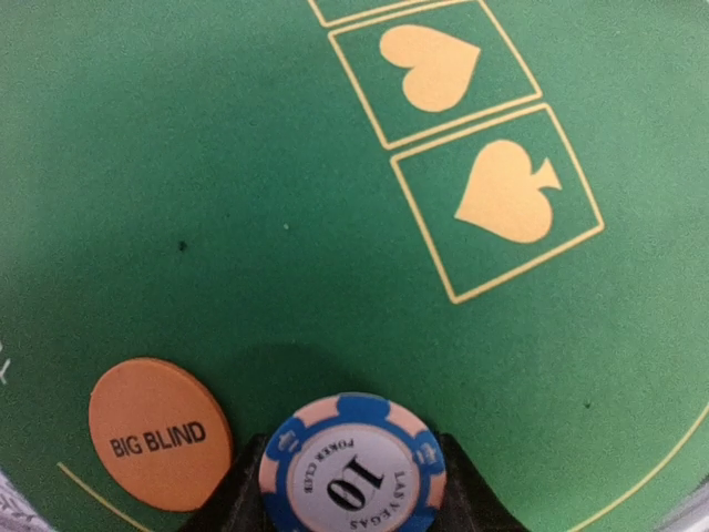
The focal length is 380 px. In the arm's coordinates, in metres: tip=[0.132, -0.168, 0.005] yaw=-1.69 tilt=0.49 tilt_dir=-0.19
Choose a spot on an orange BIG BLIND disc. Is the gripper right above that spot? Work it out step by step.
Orange BIG BLIND disc: at (158, 432)
Where the gripper would land: (352, 452)
Error right in the image ≈ -0.056 m
Error up in the image ≈ 0.003 m
Image right, in the arm's axes = (cos(yaw), sin(yaw)) = (cos(-1.69), sin(-1.69)) = (-0.119, -0.993)
Image up, in the arm's axes = (-sin(yaw), cos(yaw)) = (0.993, -0.119)
Move = error right × image right + error up × image up = -0.056 × (-0.119, -0.993) + 0.003 × (0.993, -0.119) = (0.010, 0.055) m
Goal = tip + move = (0.132, -0.168) + (0.010, 0.055) = (0.142, -0.113) m
Length of the move = √(0.010² + 0.055²) = 0.056 m
Lined up (within 0.02 m)? 0.056 ≥ 0.02, so no
